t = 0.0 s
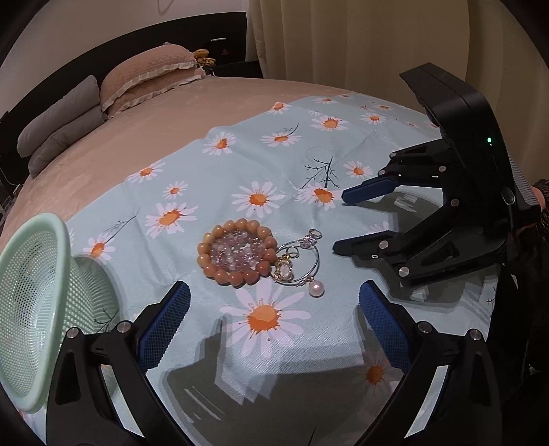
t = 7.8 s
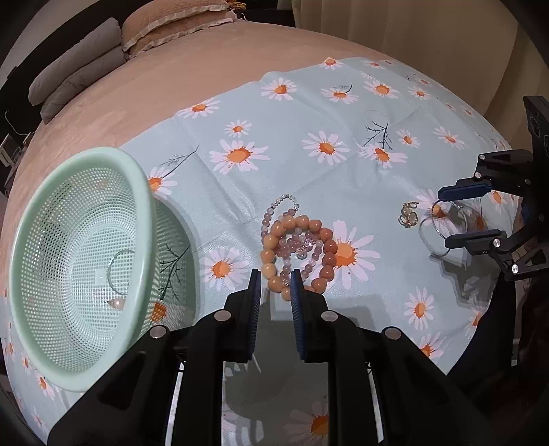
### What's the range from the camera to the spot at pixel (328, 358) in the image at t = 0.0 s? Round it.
It's about 5 inches away.

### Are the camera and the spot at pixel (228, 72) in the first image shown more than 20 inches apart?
Yes

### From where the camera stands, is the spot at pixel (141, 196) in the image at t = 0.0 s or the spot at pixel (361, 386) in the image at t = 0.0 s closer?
The spot at pixel (361, 386) in the image at t = 0.0 s, I think.

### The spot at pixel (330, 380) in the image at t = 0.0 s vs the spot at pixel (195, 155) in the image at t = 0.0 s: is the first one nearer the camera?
Yes

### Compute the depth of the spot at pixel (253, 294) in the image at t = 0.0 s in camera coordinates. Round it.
6 inches from the camera.

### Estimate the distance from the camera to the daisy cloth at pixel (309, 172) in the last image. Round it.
About 9 inches.

